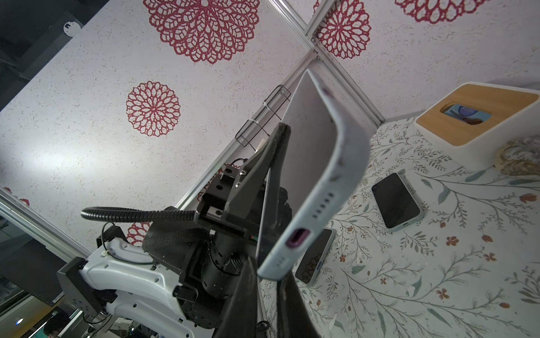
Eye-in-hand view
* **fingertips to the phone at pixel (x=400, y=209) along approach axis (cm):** 25.8
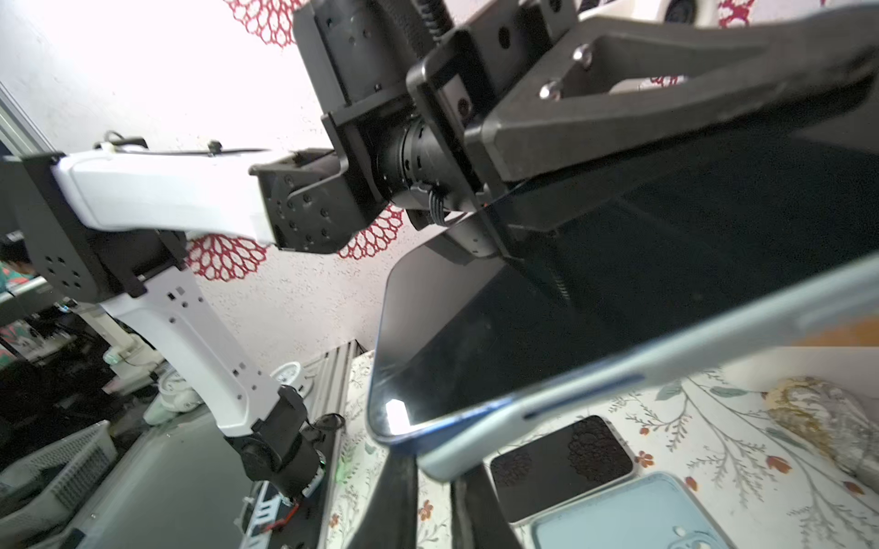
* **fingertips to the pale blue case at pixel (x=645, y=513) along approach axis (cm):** 10.2
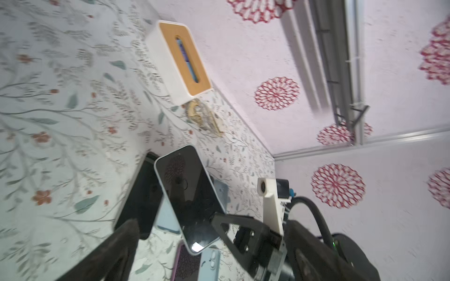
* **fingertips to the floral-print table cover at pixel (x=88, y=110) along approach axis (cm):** 18.8
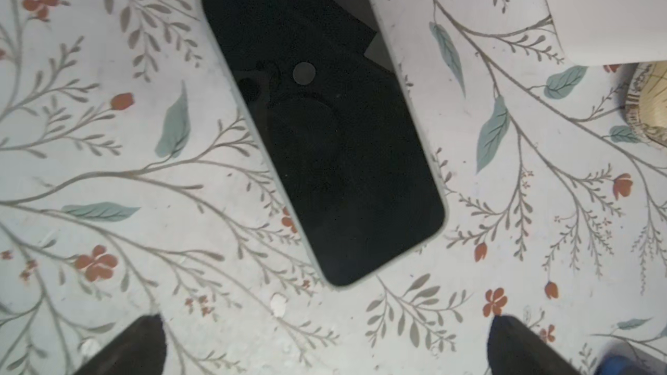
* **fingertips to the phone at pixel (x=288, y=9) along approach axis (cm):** 9.7
